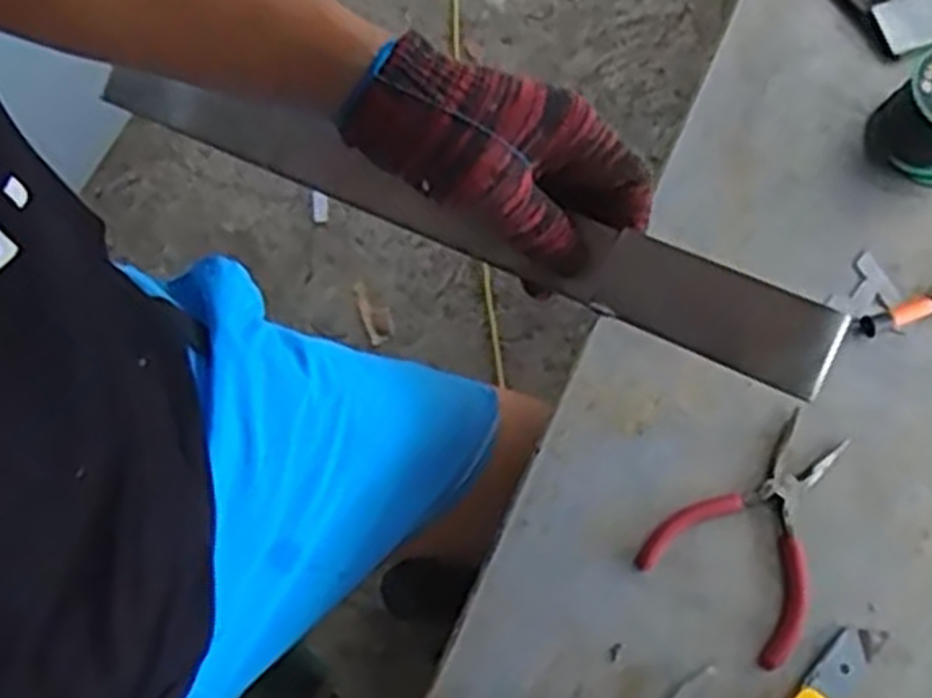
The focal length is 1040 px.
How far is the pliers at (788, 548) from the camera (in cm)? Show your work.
Edge pixels: (801, 407), (766, 670)
Real size parallel to the image plane ≈ 16.3 cm
Size in the image = sqrt((801 - 766)^2 + (670 - 407)^2) = 265 px
Distance from the camera = focal length * real size / size in the image = 1040 * 16.3 / 265 = 64.0 cm
